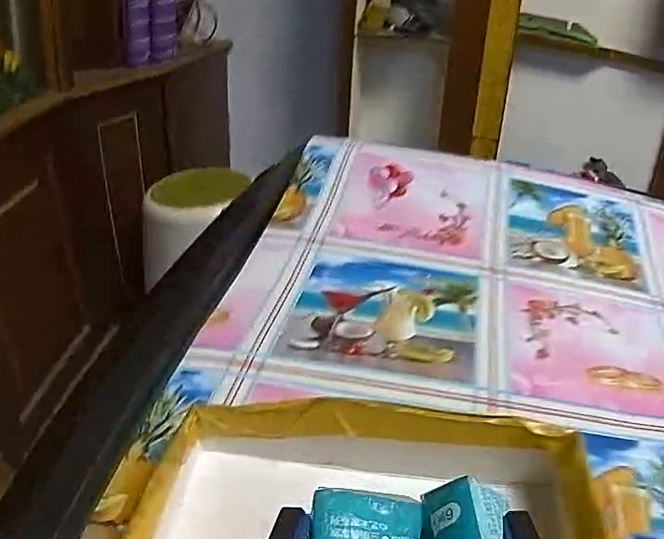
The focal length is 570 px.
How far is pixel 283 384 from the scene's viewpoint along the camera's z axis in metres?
0.321

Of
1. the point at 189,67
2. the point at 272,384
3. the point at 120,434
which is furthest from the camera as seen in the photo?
the point at 189,67

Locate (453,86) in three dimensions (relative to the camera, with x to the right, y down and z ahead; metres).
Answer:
(0.301, -0.489, 1.435)

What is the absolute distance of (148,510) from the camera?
215 mm

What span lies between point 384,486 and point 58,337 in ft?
3.800

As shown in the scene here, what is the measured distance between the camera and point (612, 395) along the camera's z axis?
31.4cm

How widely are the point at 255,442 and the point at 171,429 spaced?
5.7cm

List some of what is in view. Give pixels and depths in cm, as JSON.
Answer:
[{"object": "tablecloth", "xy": [596, 332], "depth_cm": 37.1}]

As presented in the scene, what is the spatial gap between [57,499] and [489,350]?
0.873 ft

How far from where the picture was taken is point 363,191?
509 millimetres

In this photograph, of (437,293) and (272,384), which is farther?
(437,293)

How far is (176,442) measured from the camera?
244mm

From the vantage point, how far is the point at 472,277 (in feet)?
1.392

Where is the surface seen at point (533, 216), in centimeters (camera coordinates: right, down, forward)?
(17.6, -5.2, 48.8)

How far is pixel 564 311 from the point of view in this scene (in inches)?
15.41

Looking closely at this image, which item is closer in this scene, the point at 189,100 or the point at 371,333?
the point at 371,333

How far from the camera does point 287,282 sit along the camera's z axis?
0.415 m

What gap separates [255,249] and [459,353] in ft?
0.613
